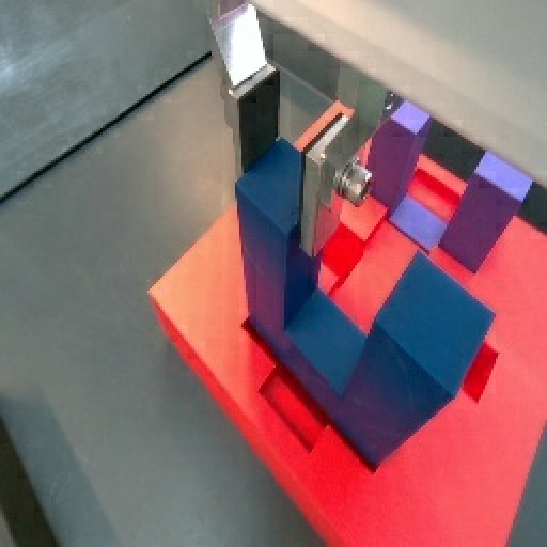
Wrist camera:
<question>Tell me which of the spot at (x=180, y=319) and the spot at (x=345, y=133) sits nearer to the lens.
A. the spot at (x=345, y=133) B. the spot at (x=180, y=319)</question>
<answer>A</answer>
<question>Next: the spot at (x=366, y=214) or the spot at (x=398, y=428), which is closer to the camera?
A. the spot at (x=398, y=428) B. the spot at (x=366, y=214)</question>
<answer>A</answer>
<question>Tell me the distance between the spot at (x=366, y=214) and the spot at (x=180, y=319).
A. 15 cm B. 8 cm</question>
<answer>A</answer>
